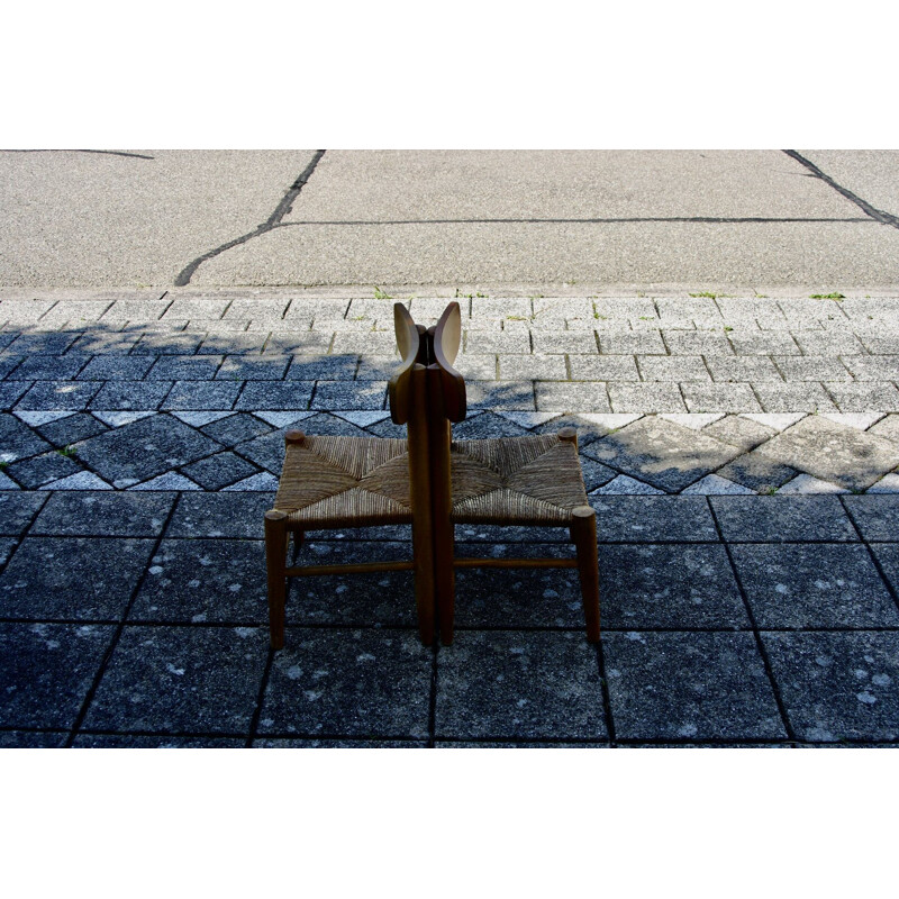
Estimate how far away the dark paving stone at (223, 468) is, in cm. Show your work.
Edges: (182, 469), (256, 468)
Physical span ~ 35.5 cm
Apparent span = sqrt((256 - 182)**2 + (469 - 468)**2) = 74 px
Focal length ~ 900 px
Depth = focal length * physical span / apparent span = 900 * 35.5 / 74 = 431.8 cm
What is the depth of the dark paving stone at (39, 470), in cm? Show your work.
Edges: (14, 478), (74, 460)
Physical span ~ 30.4 cm
Apparent span = sqrt((74 - 14)**2 + (478 - 460)**2) = 63 px
Depth = focal length * physical span / apparent span = 900 * 30.4 / 63 = 434.3 cm
